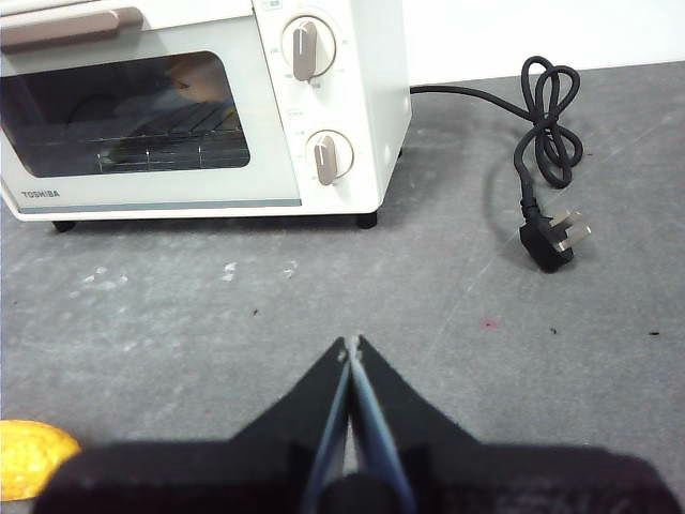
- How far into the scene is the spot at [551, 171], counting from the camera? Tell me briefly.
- The camera is 16.9 inches from the spot at [551, 171].
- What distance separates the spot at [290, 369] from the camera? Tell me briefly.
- Depth: 11.6 inches.
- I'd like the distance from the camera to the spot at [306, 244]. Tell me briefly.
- That's 16.1 inches.
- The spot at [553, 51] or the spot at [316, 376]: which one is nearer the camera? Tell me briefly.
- Closer: the spot at [316, 376]
